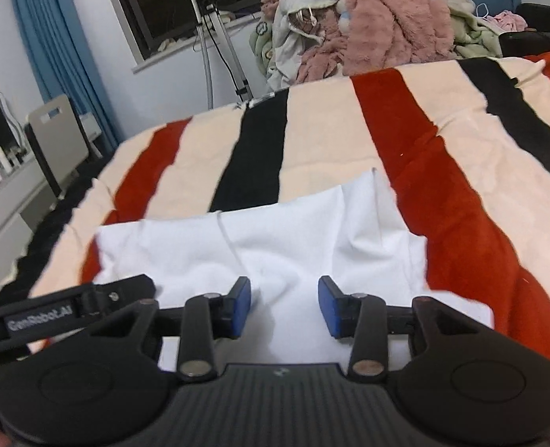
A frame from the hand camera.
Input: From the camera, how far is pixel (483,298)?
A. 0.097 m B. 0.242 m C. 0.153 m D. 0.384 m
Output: C.
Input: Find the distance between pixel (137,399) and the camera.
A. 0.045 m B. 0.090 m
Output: A.
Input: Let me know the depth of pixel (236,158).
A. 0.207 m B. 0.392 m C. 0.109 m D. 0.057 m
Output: B.
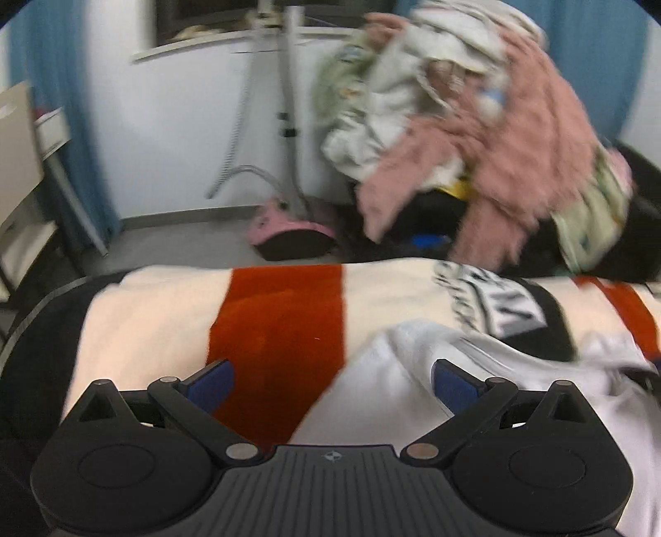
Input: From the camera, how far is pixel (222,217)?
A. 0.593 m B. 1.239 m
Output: B.
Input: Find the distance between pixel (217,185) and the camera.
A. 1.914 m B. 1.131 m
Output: B.
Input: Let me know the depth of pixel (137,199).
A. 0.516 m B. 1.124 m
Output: B.
